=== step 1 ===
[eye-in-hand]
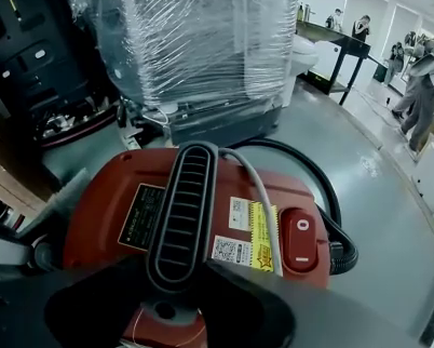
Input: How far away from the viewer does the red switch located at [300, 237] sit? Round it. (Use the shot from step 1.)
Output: about 13 cm
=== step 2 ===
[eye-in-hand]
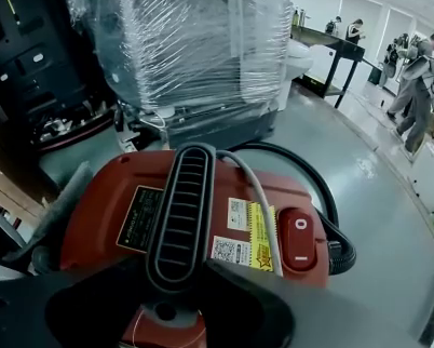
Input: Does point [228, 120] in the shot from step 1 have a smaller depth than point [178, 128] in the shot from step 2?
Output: no
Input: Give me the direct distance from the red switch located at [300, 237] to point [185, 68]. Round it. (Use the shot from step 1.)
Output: about 45 cm
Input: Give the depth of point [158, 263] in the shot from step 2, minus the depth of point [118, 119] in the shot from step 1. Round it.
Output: -59 cm
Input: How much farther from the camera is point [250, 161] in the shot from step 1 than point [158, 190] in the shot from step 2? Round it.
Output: 62 cm
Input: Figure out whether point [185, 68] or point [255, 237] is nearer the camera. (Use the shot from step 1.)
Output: point [255, 237]
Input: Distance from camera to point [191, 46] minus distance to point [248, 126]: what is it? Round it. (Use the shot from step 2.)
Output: about -35 cm
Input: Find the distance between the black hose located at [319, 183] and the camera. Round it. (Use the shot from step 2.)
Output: about 74 cm
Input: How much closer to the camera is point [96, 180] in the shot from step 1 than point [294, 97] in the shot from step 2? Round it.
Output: 117 cm
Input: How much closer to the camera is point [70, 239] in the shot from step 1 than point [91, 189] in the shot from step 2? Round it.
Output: 3 cm
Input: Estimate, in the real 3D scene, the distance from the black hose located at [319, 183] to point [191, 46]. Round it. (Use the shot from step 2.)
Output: about 75 cm
